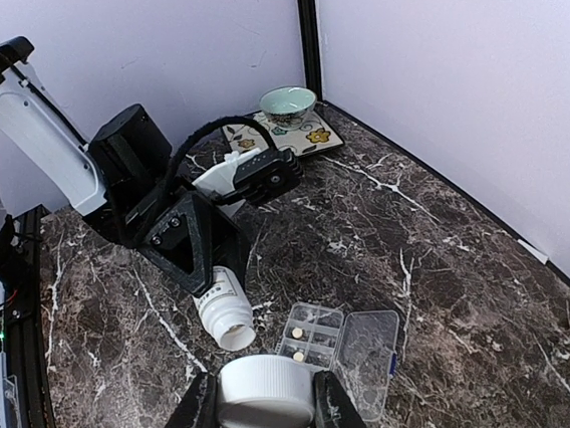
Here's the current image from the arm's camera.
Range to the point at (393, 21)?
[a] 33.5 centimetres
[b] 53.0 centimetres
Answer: b
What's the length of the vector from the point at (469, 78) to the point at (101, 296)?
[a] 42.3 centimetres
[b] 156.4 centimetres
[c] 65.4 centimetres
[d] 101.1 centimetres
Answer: c
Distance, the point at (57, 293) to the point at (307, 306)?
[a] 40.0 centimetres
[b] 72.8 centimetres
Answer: a
